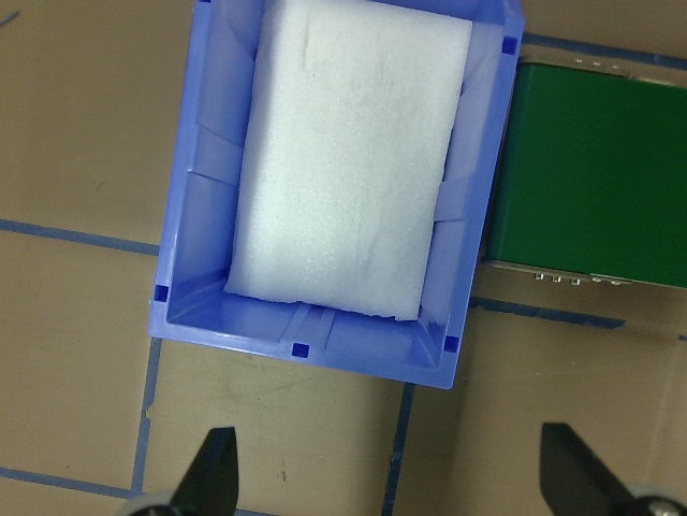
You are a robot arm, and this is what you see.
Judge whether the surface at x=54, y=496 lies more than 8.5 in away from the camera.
Yes

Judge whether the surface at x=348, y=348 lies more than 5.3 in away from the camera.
Yes

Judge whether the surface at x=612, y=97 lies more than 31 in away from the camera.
No

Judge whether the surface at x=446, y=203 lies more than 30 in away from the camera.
No

